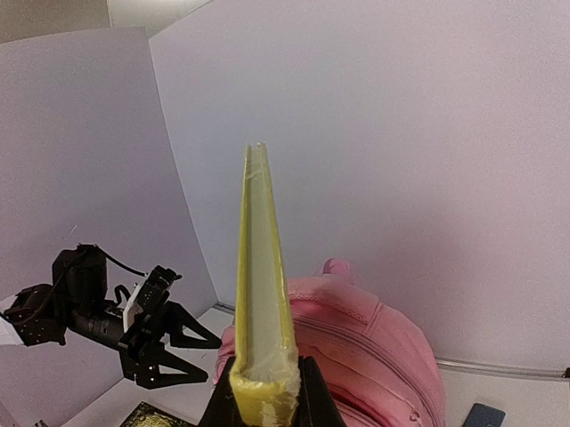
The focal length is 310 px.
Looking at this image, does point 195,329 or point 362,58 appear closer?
point 195,329

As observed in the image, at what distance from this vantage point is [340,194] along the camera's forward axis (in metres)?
0.642

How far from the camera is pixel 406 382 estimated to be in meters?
0.239

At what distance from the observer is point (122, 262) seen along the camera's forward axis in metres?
0.790

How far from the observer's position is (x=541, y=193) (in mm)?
397

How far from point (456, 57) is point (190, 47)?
0.649 meters

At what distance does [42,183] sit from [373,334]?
76.3cm

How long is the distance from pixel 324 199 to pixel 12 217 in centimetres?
73.8

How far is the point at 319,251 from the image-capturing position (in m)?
0.734

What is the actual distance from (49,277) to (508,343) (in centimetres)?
110.4

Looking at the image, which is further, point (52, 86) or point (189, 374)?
point (52, 86)

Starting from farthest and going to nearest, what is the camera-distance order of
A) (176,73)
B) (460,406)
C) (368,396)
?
(176,73)
(460,406)
(368,396)

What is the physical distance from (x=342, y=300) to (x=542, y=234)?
0.439 metres

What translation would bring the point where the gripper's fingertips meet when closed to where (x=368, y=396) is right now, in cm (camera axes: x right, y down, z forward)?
(7.6, 10.7, 13.3)

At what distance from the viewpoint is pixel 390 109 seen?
51.3cm

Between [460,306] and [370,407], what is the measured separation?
0.464 m

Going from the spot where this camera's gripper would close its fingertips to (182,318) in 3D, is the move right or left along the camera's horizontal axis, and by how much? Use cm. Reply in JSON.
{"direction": "left", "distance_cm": 12.5}

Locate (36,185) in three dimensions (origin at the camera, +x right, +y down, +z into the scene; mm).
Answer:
(-585, -70, 579)

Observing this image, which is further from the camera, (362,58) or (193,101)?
(193,101)

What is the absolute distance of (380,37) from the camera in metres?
0.466

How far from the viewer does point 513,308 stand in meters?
0.490

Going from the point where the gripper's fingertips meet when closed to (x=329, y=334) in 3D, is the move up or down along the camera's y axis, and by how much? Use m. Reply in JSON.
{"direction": "down", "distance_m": 0.061}

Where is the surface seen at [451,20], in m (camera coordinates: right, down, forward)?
(0.289, -0.324, 0.383)

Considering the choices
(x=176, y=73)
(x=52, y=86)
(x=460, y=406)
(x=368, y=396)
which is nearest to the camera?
(x=368, y=396)

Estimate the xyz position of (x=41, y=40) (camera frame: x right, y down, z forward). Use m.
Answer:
(-0.601, -0.441, 0.527)

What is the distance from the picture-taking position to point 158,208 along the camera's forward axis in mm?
893

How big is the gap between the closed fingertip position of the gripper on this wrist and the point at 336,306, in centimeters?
20.6
